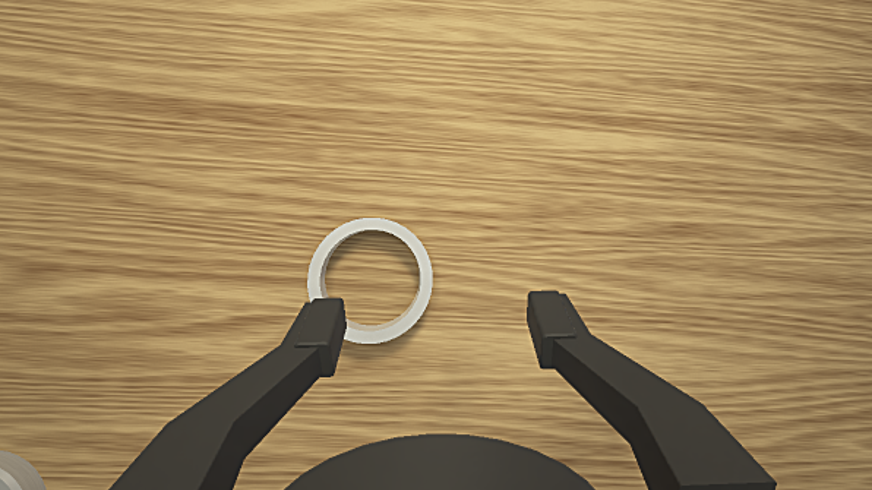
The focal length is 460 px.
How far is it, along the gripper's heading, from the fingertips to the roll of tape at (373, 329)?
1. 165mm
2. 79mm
1.
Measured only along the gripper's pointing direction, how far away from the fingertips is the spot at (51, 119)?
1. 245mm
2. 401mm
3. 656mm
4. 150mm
1.
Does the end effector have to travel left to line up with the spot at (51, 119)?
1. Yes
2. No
1.
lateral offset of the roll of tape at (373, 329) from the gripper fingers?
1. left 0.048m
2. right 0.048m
1.
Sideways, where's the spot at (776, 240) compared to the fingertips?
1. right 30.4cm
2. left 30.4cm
1.
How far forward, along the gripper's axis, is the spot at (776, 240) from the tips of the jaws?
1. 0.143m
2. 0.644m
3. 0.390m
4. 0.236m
4.
